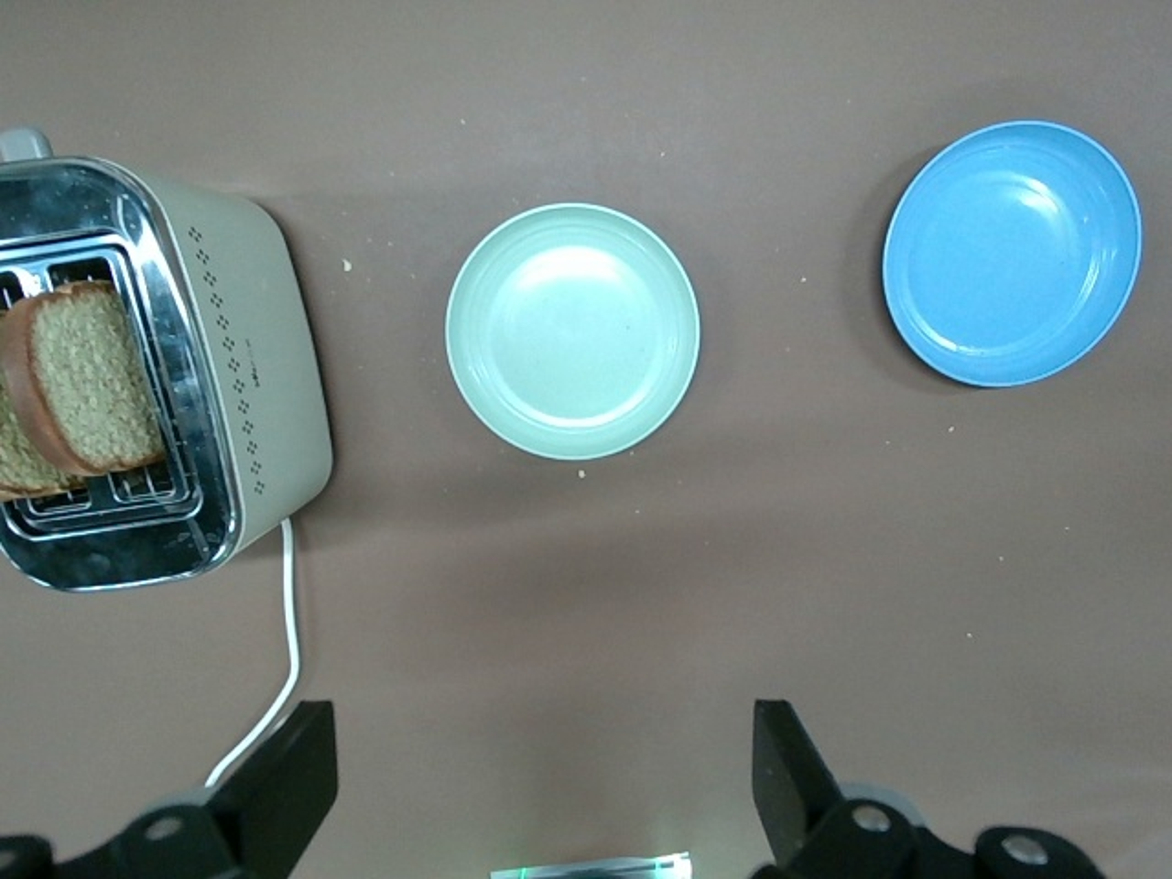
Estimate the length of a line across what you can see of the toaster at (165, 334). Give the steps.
Actual span ≈ 24.0 cm
Edge pixels: (165, 180), (165, 581)
Span in pixels = 581 - 180 = 401 px
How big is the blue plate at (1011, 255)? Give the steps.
Actual span ≈ 19.8 cm
Edge pixels: (915, 351), (1109, 156)
Span in pixels = √((1109 - 915)² + (351 - 156)²) = 275 px
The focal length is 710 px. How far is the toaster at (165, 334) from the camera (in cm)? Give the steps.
Distance = focal length × actual span / span in pixels = 710 × 24.0 / 401 = 42.5 cm
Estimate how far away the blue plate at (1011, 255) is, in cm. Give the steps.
Distance = focal length × actual span / span in pixels = 710 × 19.8 / 275 = 51.1 cm
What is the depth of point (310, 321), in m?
0.575
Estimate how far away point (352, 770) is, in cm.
66.6
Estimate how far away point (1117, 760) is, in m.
0.658
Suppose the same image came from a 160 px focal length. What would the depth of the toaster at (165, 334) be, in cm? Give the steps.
Distance = focal length × actual span / span in pixels = 160 × 24.0 / 401 = 9.6 cm
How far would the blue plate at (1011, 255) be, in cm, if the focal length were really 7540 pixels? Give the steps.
Distance = focal length × actual span / span in pixels = 7540 × 19.8 / 275 = 542.9 cm
